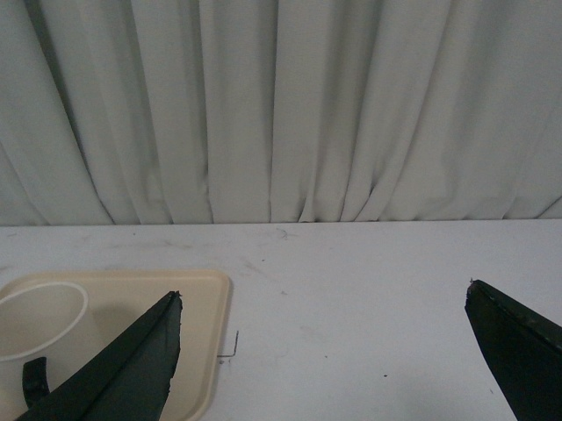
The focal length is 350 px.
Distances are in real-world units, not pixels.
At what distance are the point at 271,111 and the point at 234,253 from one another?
0.727ft

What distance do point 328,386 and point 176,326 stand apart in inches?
11.92

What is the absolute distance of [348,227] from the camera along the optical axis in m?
0.61

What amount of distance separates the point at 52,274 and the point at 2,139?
210 millimetres

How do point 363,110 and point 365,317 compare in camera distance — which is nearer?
point 365,317

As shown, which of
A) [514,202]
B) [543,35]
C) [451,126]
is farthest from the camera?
[514,202]

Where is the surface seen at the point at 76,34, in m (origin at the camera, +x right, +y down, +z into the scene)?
(-0.254, -0.224, 0.430)

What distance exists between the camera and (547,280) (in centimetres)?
48.4

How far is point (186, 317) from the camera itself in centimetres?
43.0

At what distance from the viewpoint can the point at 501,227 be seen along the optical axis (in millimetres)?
598

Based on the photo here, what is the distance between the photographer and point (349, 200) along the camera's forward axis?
584 millimetres

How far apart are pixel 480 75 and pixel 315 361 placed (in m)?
0.43

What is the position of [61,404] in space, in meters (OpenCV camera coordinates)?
(-0.039, 0.034, 0.062)

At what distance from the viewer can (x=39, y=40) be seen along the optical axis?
1.460 ft

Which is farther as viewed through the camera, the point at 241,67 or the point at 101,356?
the point at 241,67

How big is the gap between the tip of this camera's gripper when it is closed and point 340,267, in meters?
0.43

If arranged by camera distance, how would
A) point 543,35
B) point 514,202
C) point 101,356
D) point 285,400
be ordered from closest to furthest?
point 101,356, point 285,400, point 543,35, point 514,202

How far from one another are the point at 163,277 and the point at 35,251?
243mm

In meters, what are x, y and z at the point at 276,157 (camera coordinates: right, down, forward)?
(-0.008, -0.086, 0.528)

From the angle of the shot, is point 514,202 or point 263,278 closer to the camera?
point 263,278

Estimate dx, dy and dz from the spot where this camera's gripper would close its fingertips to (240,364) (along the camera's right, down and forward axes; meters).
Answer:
(-0.052, 0.139, 0.274)

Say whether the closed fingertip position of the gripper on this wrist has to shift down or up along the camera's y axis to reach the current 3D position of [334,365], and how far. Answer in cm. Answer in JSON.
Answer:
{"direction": "down", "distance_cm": 13.9}

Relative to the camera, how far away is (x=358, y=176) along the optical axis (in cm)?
54.9

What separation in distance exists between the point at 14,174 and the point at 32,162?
0.05 m

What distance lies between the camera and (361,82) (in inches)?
18.89

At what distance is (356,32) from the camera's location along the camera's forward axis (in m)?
0.45

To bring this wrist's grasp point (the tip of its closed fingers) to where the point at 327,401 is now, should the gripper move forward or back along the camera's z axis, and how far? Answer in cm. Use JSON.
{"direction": "forward", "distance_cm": 23.8}
